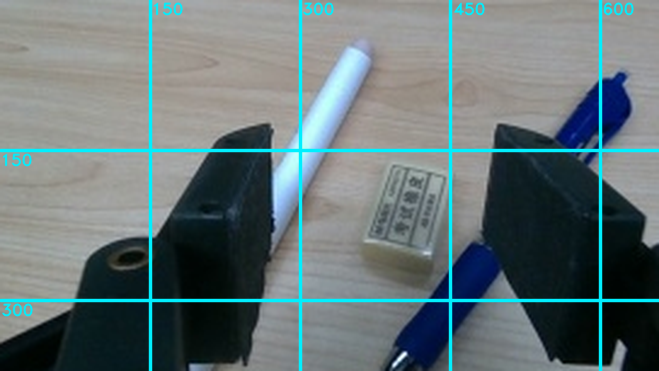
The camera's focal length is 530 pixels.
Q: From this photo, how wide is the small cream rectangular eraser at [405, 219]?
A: 2.1 cm.
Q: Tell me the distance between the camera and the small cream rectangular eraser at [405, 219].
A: 15.9 cm.
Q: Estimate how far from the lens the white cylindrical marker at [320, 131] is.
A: 18.7 cm.
